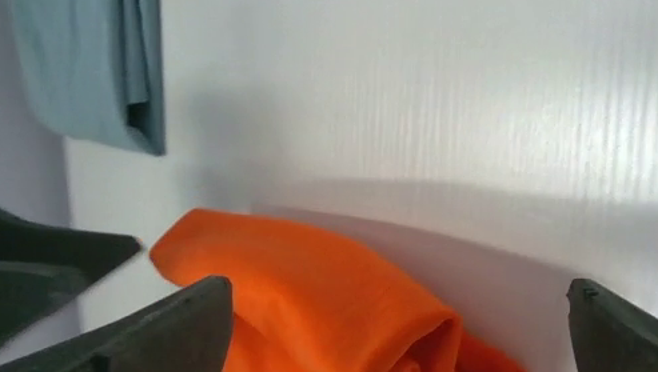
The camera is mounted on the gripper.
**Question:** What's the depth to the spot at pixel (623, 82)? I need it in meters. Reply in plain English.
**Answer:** I'd estimate 0.184 m.

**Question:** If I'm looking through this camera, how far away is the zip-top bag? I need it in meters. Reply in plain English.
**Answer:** I don't see any zip-top bag in this image.

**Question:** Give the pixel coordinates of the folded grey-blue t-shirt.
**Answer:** (91, 22)

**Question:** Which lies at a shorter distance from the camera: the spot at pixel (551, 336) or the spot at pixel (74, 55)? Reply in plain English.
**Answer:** The closer one is the spot at pixel (551, 336).

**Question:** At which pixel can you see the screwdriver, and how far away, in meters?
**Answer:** I don't see any screwdriver in this image.

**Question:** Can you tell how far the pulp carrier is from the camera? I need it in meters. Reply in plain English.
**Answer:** This image doesn't seem to have a pulp carrier in it.

